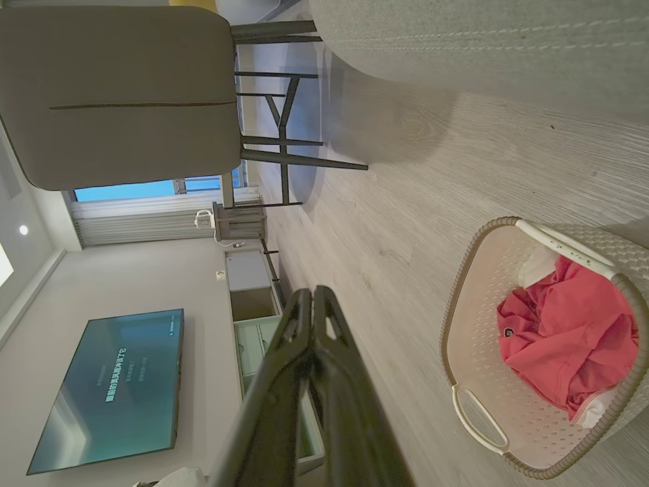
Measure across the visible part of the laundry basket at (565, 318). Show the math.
Real size ≈ 31.0 cm
Edge pixels: (486, 447), (617, 236)
Size in the image = √((617 − 486)² + (447 − 236)²) = 248 px
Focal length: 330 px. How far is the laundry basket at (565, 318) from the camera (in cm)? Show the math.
Depth = focal length × real size ÷ size in the image = 330 × 31.0 ÷ 248 = 41.2 cm
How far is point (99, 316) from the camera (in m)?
2.692
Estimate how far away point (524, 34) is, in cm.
15.4
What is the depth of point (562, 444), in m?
0.406
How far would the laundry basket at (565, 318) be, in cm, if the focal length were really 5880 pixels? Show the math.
Depth = focal length × real size ÷ size in the image = 5880 × 31.0 ÷ 248 = 735.0 cm
